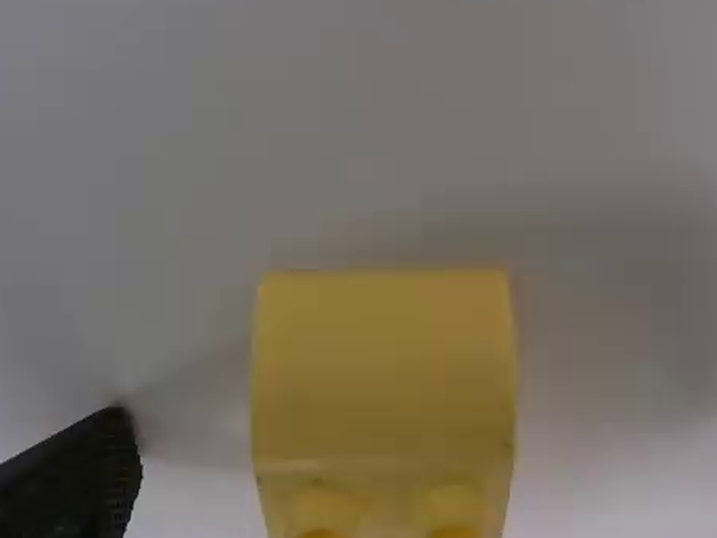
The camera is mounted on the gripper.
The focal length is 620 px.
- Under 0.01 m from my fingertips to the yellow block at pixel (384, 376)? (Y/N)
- N
